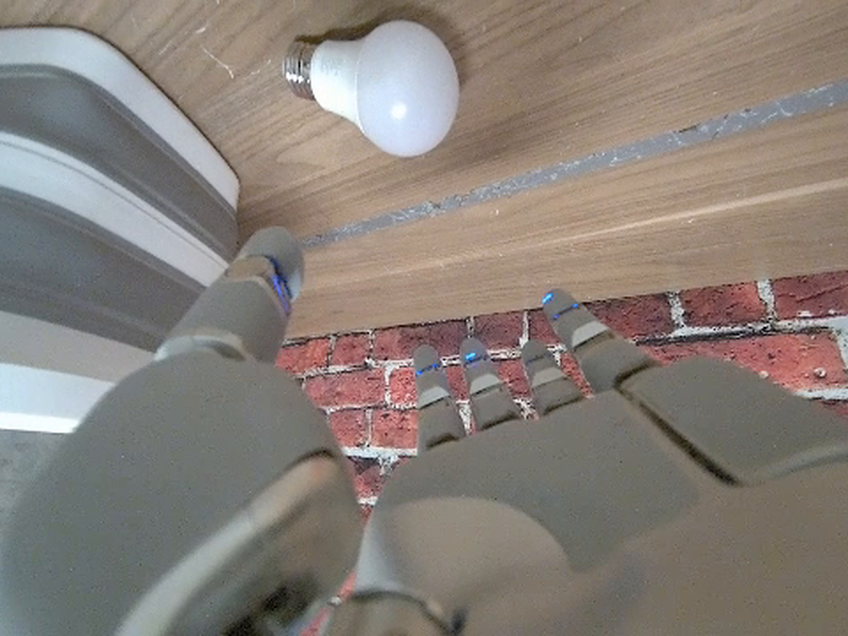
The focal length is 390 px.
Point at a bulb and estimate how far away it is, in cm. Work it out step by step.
Position in the image: (384, 80)
Opposite edges: (328, 39), (452, 120)
Size in pixels = sqrt((452 - 328)^2 + (120 - 39)^2) = 148 px
Real size ≈ 7.5 cm
Distance from the camera = focal length * real size / size in pixels = 390 * 7.5 / 148 = 19.8 cm
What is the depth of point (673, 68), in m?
0.234
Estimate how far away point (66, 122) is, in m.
0.195
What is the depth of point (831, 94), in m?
0.249
